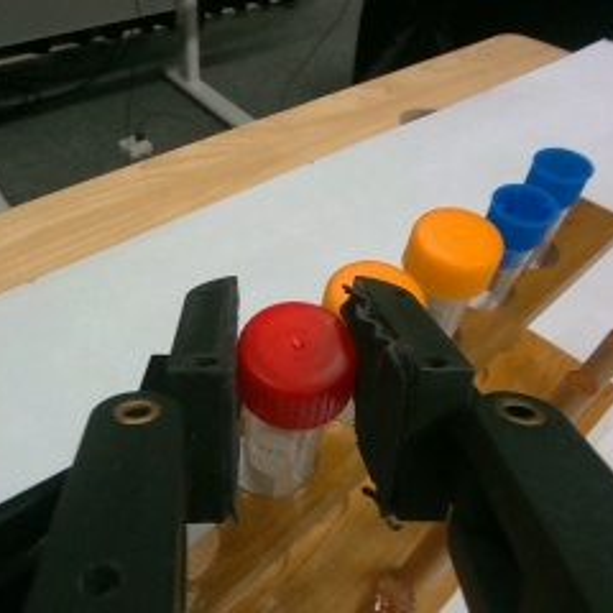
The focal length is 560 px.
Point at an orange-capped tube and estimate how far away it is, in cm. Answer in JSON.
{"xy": [455, 241], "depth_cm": 12.6}
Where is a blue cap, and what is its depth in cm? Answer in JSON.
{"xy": [522, 213], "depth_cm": 14.7}
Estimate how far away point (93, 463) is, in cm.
6.1
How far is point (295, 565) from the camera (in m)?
0.179
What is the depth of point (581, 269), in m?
0.183
